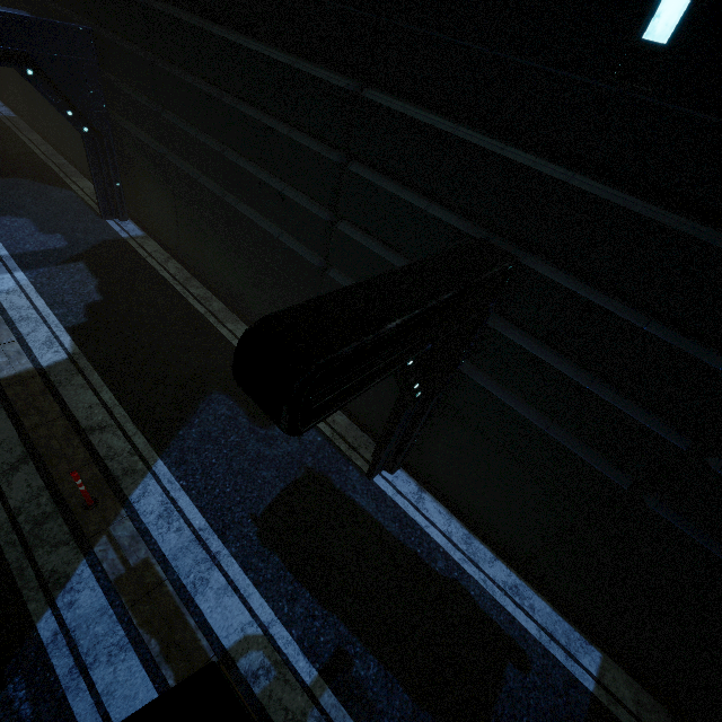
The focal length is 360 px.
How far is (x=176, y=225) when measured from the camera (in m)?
10.6

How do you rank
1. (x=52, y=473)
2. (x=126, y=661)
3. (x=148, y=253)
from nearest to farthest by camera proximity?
(x=126, y=661)
(x=52, y=473)
(x=148, y=253)

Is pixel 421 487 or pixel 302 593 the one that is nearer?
pixel 302 593

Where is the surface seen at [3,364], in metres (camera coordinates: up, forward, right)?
(-0.08, 7.21, -7.13)

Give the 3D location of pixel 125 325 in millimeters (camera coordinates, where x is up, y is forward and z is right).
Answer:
(864, 8773, -5716)

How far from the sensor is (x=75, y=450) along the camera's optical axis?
634cm

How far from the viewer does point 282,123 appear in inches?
249

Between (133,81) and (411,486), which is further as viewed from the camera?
(133,81)

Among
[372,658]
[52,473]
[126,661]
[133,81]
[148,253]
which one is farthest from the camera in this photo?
[148,253]

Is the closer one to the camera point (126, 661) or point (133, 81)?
point (126, 661)

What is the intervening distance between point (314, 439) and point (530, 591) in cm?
489

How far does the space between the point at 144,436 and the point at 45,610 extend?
110 inches

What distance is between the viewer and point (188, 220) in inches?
394

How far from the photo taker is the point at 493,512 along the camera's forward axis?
668 cm

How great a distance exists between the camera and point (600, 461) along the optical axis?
4.84m

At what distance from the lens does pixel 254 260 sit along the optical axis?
865 centimetres

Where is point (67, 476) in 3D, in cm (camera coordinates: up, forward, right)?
(-192, 600, -489)

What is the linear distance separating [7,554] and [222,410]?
3.71m

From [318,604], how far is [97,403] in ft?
18.4

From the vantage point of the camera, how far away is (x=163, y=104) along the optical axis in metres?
8.39

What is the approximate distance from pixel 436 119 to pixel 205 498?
678cm

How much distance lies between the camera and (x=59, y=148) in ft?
49.3

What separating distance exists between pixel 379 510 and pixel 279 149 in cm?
689
